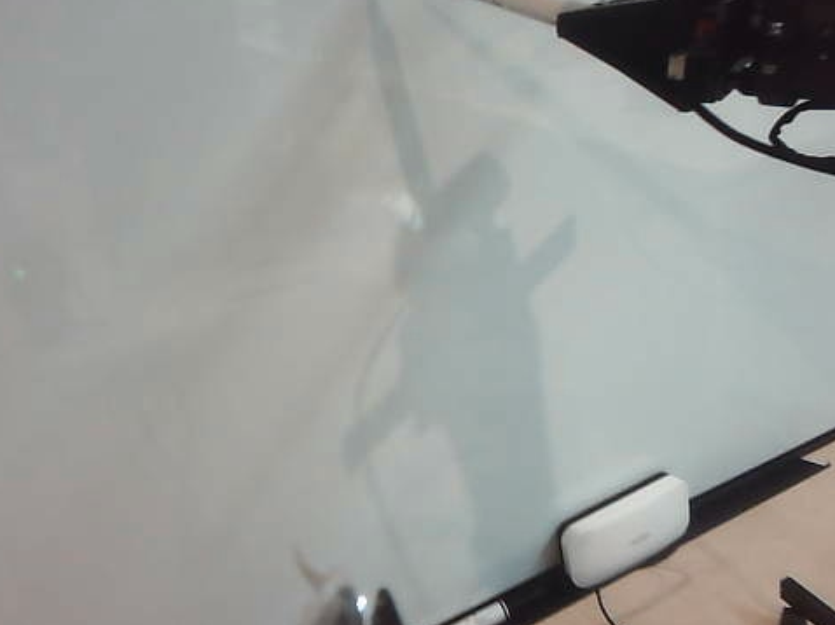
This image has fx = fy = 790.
[request] Tell me which way, left or right, the TCP should go for the whiteboard at (126, 231).
[reply] left
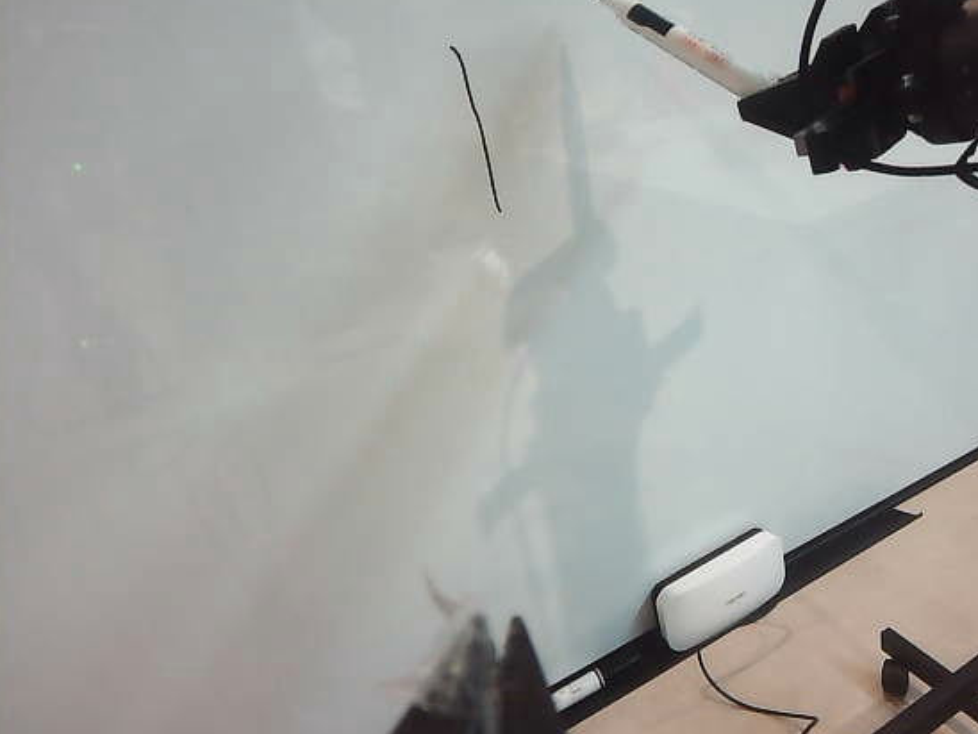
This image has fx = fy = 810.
[request] Tell me which way, left or right, the TCP should go for the pen at (682, 49).
[reply] right
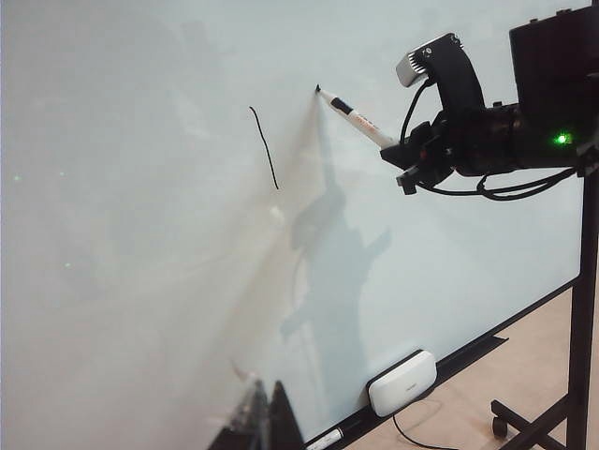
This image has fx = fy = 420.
[request] Tell me which way, left or right, the TCP should go for the marker pen at (355, 115).
[reply] right
